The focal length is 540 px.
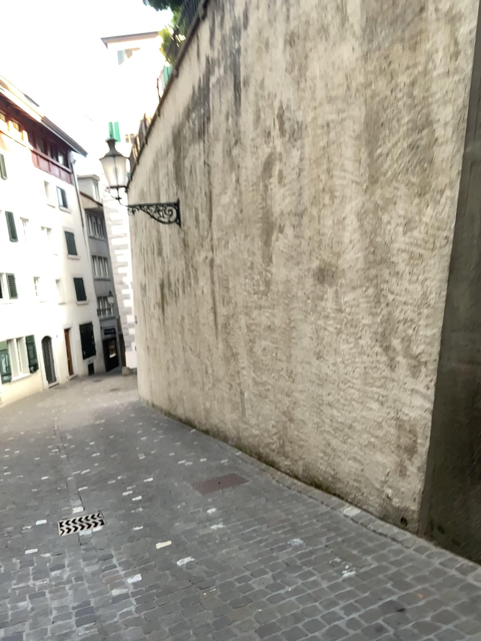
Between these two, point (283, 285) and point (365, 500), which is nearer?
point (365, 500)

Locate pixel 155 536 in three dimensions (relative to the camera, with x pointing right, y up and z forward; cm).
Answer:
(-61, -161, 387)

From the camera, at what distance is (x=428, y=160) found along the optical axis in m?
2.76

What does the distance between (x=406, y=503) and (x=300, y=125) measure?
2.82 m

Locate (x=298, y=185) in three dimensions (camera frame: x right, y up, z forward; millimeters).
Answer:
(468, 1022, 4266)

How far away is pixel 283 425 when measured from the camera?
4949 mm

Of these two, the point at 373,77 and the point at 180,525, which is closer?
the point at 373,77

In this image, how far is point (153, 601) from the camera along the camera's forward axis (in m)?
2.91

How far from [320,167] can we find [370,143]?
2.19 ft

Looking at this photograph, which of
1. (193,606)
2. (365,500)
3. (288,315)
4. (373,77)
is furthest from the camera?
(288,315)

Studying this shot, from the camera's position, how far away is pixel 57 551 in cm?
385

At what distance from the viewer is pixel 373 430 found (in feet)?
11.3

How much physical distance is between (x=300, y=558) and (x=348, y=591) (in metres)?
0.49

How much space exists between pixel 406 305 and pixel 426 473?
0.91 meters

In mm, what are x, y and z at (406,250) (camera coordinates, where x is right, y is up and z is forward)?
(928, 352, 2986)

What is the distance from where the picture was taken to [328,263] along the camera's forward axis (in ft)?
12.7

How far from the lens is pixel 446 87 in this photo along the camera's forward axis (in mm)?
2598

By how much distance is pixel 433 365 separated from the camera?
2.77m

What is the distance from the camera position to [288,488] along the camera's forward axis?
4.64m

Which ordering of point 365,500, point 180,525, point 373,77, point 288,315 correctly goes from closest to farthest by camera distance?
point 373,77 < point 365,500 < point 180,525 < point 288,315

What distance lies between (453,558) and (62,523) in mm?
3114

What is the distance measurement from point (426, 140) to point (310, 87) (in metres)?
1.50
